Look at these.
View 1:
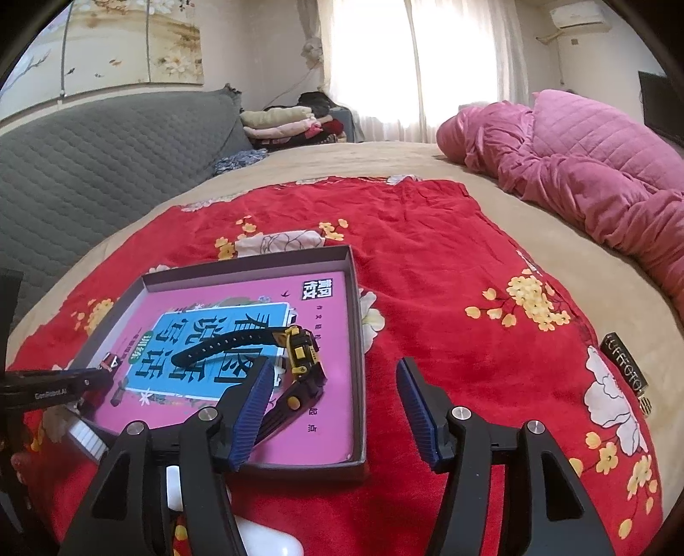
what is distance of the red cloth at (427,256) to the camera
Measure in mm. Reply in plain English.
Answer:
315 mm.
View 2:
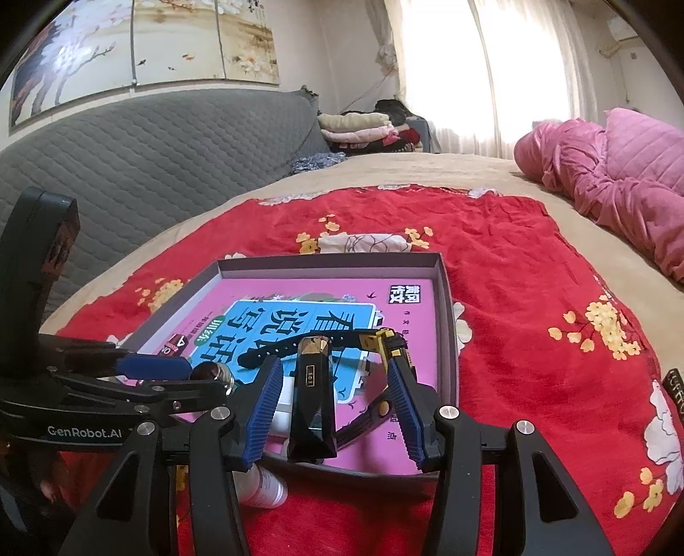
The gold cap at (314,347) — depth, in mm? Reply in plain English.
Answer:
Approximately 158 mm.
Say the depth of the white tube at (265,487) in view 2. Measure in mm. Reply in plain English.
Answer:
The camera is 104 mm from the white tube at (265,487) in view 2.
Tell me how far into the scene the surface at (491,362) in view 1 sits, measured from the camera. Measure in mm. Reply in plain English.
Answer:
It's about 180 mm away.
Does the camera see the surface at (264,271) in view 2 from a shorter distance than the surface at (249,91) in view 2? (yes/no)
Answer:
yes
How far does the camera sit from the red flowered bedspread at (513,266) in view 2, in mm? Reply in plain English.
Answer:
Depth: 279 mm.
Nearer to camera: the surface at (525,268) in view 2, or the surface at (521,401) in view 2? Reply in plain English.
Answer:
The surface at (521,401) in view 2.
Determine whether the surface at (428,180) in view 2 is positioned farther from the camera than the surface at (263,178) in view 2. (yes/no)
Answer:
no
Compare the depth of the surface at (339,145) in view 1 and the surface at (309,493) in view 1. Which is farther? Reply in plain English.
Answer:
The surface at (339,145) in view 1 is further.
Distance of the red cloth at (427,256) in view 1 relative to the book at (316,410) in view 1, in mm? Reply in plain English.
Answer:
The distance is about 234 mm.
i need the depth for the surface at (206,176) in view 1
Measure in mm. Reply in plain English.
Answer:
1174 mm or so.
